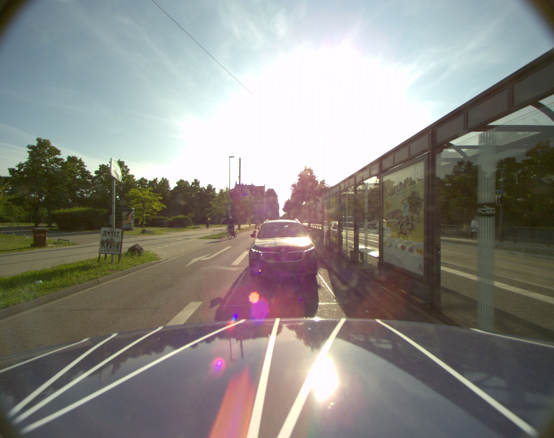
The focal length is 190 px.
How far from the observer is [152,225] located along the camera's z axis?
122ft

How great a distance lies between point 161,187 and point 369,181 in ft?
180

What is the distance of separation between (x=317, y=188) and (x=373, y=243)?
6098 mm

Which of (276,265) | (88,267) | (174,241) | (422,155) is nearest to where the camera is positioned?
(422,155)

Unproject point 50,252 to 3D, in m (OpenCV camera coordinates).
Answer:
(-10.52, 1.42, 8.98)

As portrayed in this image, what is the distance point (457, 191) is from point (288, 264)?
160ft

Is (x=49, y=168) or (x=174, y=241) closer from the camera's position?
(x=174, y=241)

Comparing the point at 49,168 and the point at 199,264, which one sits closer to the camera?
the point at 199,264

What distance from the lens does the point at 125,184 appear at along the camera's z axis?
3882cm

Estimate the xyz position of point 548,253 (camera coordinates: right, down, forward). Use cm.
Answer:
(1154, 136, 830)

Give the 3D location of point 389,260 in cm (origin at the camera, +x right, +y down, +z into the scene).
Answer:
(207, 73, 361)

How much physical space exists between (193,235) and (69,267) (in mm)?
12666

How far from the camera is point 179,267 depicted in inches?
281

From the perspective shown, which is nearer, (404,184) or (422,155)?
(422,155)

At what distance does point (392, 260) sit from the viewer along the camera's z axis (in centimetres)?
356

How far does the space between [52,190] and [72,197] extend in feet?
13.7

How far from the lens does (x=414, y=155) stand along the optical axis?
9.79 ft

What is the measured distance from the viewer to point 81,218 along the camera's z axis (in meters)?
22.0

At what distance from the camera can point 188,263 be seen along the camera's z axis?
7747 mm

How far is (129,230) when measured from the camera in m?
21.6

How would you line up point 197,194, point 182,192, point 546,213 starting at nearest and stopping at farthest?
point 546,213 → point 182,192 → point 197,194

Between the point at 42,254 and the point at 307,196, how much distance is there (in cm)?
1616

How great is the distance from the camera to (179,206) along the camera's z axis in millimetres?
57074
